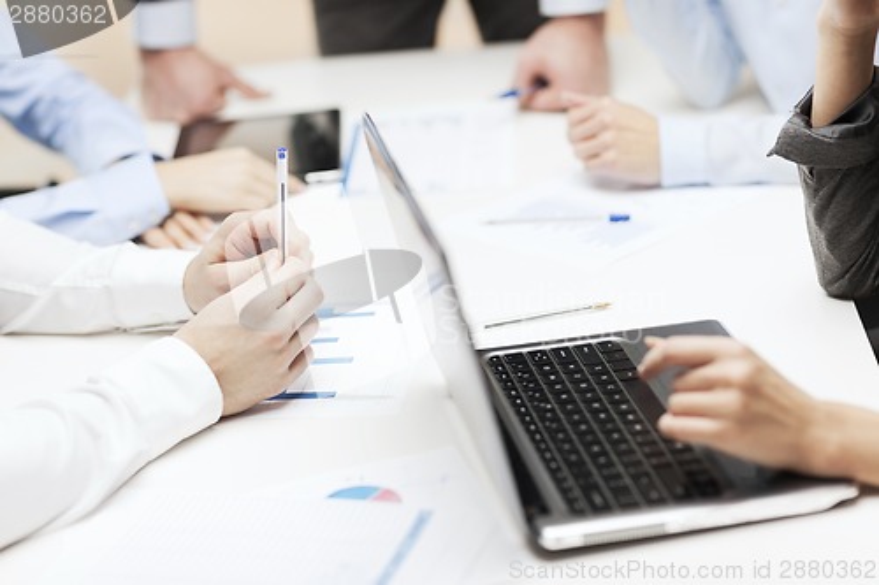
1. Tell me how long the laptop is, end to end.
Based on the photo, the length of the laptop is estimated at 0.36 m.
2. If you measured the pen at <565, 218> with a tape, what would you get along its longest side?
The actual length of the pen at <565, 218> is close to 0.13 m.
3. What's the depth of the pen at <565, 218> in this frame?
The pen at <565, 218> is at a depth of 1.63 m.
